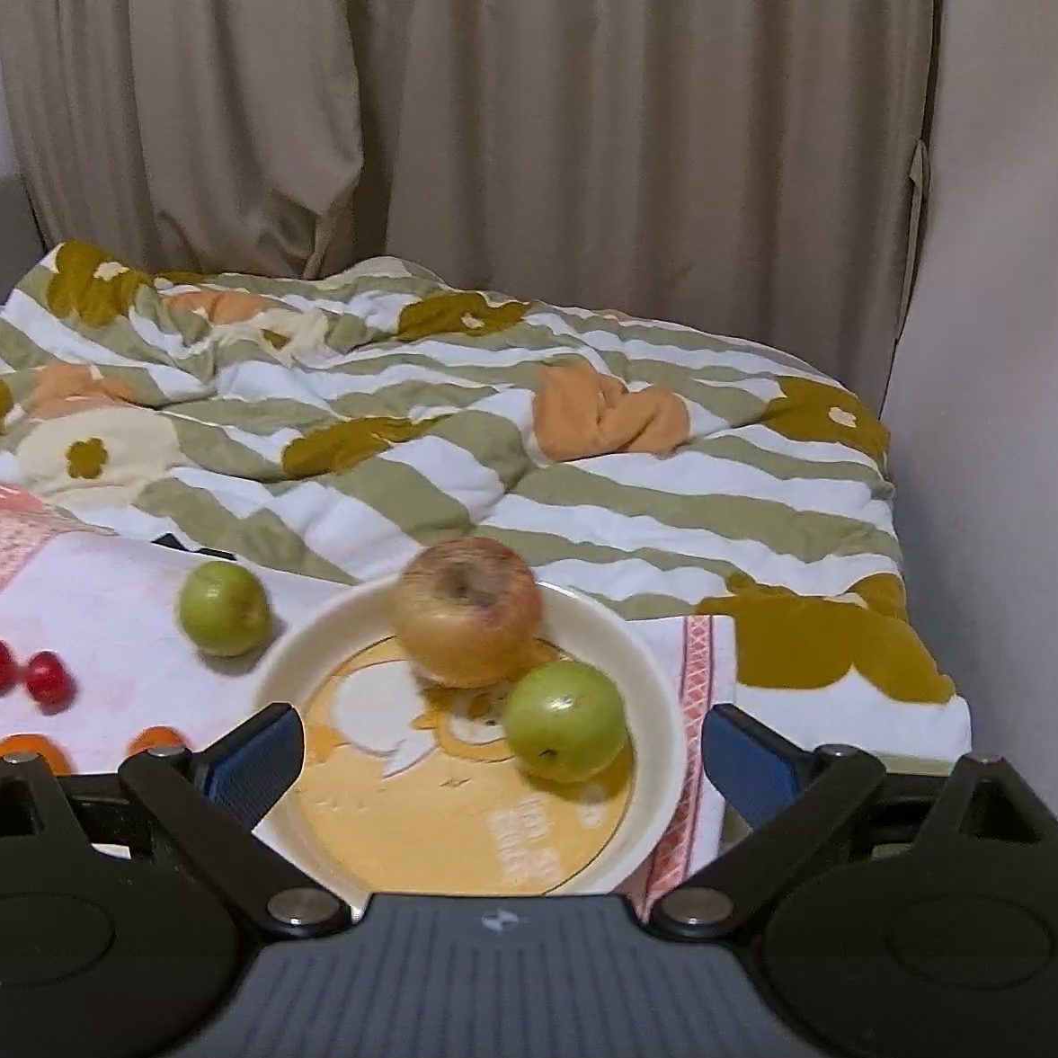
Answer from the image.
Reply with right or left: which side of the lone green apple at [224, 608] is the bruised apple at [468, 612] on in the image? Right
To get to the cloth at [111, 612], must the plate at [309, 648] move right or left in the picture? Left
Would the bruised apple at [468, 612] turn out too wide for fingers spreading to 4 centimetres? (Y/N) Y
